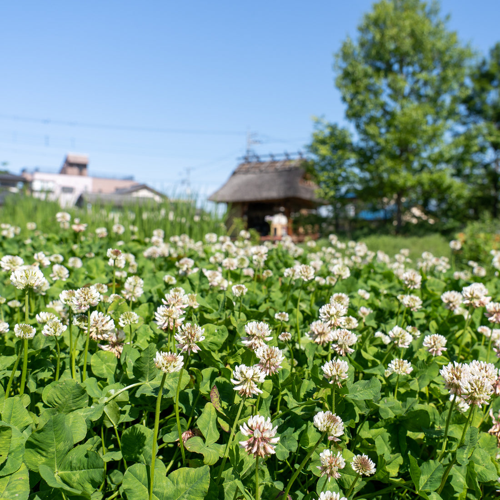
What would you say the width of the clover flower head seen at (259, 436) is?
=> 2.1 cm
Please give distance of the clover flower head seen at (259, 436) from the clover stem seen at (177, 416).
=> 4.7 cm
